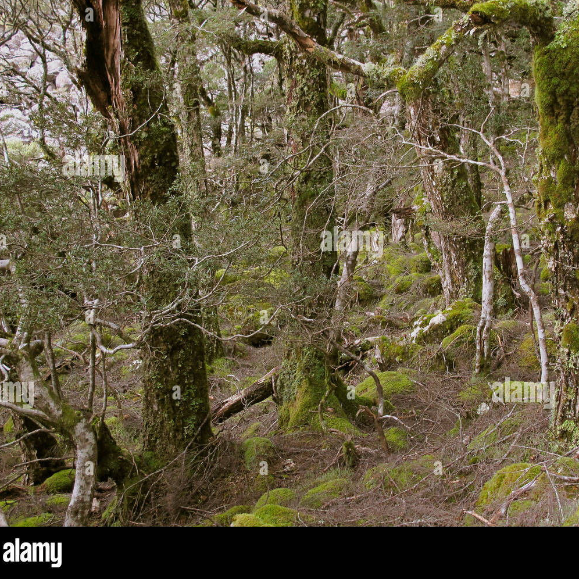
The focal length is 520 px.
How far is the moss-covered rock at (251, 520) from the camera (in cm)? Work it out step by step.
Endpoints: (230, 524), (271, 524)
True span ≈ 33.1 cm
Span in the image = 271 - 230 = 41 px
Depth = focal length × true span / span in the image = 520 × 33.1 / 41 = 419.8 cm
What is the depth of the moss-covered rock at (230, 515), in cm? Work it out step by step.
Endpoints: (212, 524), (251, 506)
True span ≈ 38.5 cm
Span in the image = √((251 - 212)² + (524 - 506)²) = 43 px
Depth = focal length × true span / span in the image = 520 × 38.5 / 43 = 465.6 cm
